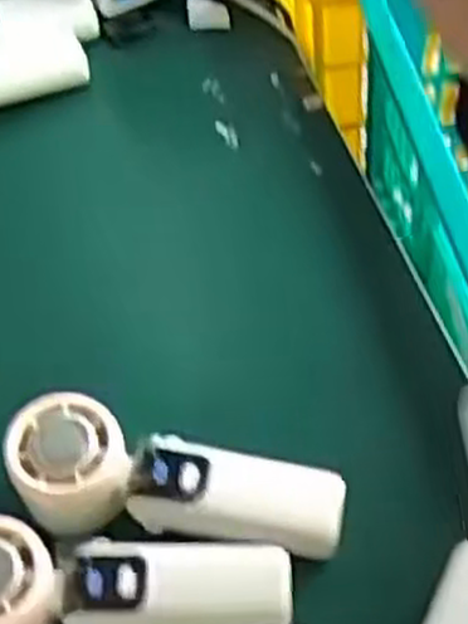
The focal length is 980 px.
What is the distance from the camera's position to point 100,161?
26.74 inches

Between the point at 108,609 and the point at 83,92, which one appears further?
the point at 83,92

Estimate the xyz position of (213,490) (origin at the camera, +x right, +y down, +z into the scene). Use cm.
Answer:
(-1.0, 8.9, 48.8)

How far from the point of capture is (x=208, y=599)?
0.459 meters

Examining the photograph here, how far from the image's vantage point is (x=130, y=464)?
1.641 ft

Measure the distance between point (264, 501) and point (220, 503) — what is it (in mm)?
22

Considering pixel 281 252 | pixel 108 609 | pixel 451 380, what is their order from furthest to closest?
pixel 281 252 > pixel 451 380 > pixel 108 609

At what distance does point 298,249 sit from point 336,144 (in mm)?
76

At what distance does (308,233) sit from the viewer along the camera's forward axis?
0.644 metres

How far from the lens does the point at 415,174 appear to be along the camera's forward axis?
627 millimetres

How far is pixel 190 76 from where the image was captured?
705 mm

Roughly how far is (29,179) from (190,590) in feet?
1.109

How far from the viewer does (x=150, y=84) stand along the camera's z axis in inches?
27.73

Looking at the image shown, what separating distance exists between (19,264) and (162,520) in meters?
0.253

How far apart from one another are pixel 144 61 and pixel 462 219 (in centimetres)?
30.2

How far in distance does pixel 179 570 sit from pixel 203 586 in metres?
0.014

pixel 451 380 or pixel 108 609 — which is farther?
pixel 451 380

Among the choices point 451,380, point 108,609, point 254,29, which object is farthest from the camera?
point 254,29

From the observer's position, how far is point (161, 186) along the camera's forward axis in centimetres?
66.7

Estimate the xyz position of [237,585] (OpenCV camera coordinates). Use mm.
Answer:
(2, 131, 466)

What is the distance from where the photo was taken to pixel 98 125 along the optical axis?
68.9 cm

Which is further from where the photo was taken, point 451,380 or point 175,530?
point 451,380

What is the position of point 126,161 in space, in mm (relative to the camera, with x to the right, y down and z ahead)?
(-73, -102, 674)
